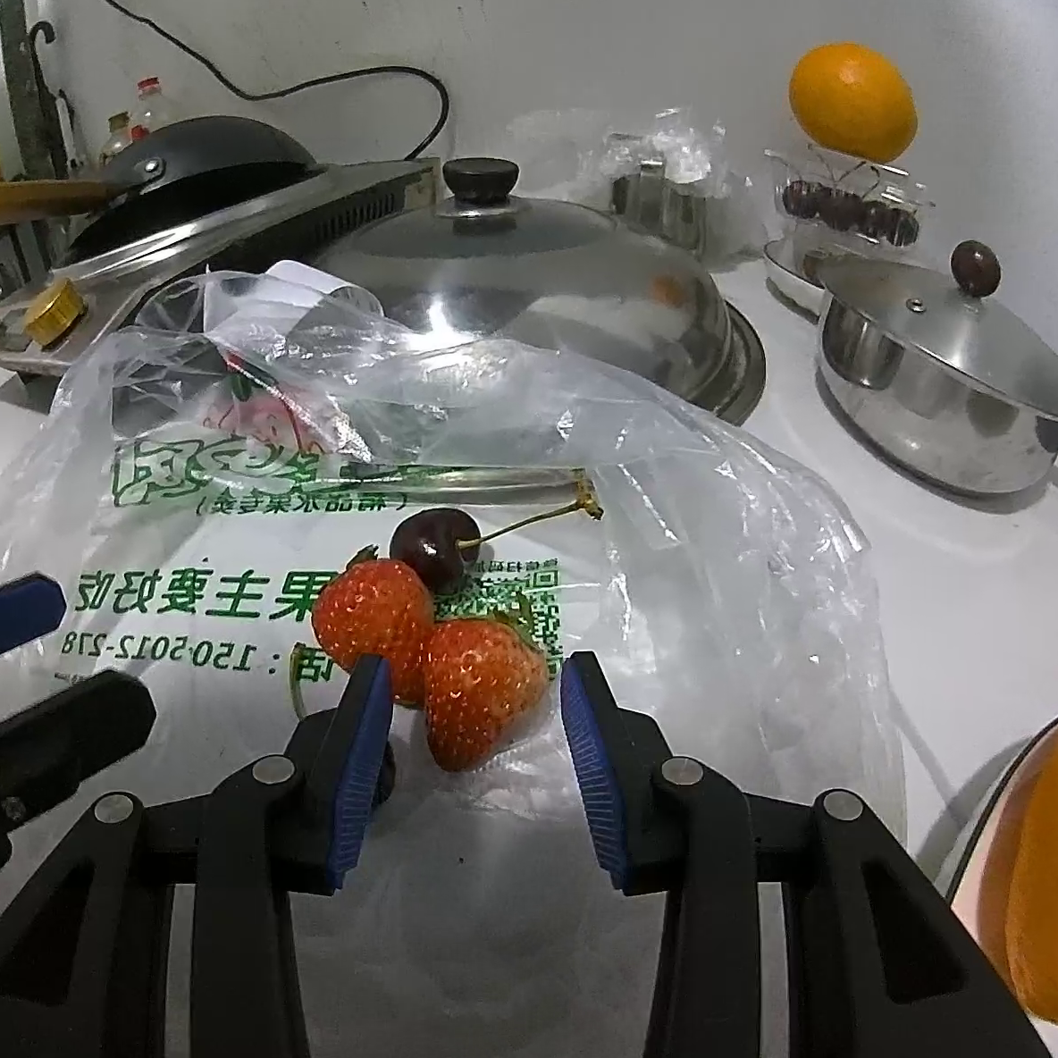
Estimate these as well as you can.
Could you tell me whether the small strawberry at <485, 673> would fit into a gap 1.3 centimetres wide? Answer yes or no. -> no
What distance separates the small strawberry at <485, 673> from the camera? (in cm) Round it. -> approximately 12 centimetres
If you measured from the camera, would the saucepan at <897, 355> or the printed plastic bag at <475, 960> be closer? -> the printed plastic bag
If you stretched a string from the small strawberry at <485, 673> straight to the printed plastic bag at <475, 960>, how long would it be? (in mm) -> approximately 71 millimetres
